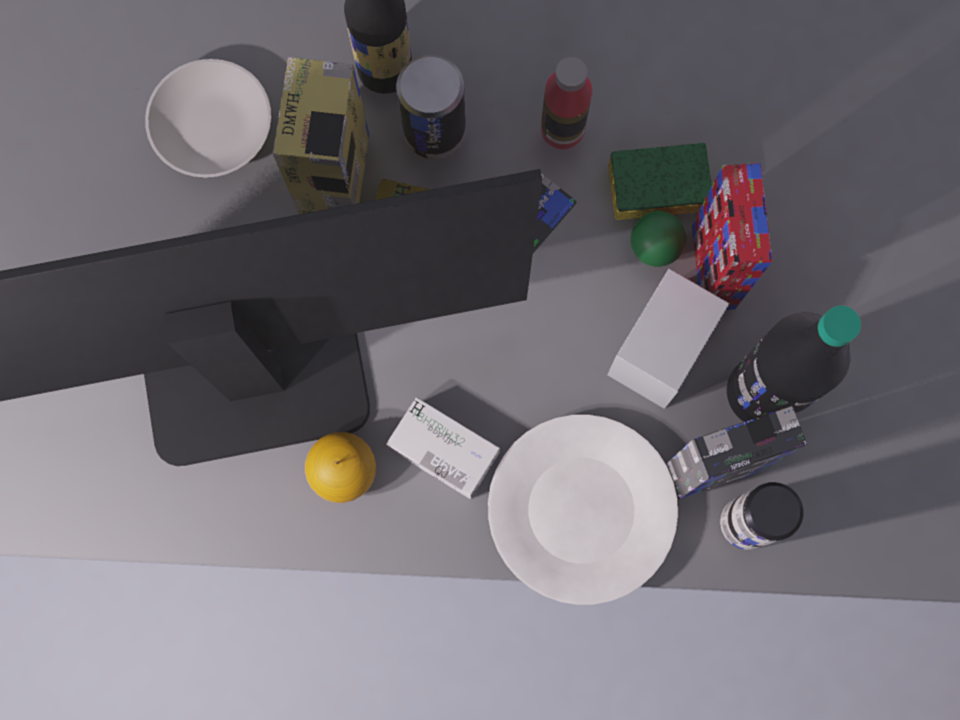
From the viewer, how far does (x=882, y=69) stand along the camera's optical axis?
4.659ft

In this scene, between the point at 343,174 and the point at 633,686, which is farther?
the point at 633,686

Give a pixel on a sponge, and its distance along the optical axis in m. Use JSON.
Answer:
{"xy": [659, 180], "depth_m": 1.359}

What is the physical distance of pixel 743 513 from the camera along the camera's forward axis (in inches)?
47.28

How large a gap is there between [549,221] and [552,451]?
0.800 ft

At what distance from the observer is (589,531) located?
131.6cm

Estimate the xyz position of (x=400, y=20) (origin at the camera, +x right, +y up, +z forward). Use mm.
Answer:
(-77, 329, 1282)

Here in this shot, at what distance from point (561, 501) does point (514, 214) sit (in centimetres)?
40.7

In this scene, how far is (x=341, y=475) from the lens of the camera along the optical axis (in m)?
1.27

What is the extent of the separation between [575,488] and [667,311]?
0.663ft

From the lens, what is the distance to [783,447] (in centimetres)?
115.3

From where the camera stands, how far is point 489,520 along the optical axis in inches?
51.22

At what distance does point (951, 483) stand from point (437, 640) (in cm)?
103.8

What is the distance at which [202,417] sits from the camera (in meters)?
1.33

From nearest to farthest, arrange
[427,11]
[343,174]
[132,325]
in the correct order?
1. [132,325]
2. [343,174]
3. [427,11]

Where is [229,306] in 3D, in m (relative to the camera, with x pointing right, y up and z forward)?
(-0.204, 0.044, 1.080)

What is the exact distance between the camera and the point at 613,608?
2159 mm

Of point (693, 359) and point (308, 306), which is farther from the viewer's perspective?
point (693, 359)
